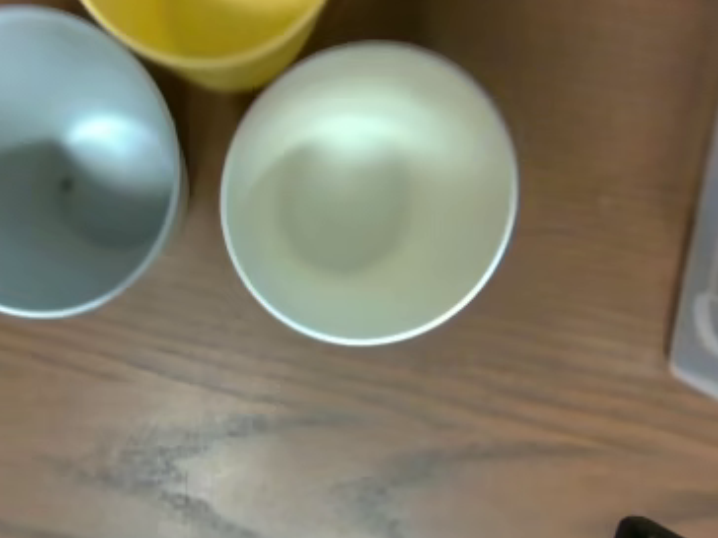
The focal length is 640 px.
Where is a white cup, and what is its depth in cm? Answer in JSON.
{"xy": [369, 172], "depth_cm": 24.2}
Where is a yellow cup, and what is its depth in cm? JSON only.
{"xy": [219, 24], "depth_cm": 23.8}
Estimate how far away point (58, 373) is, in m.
0.26
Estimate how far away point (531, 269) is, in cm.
25.2
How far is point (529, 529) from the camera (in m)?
0.27
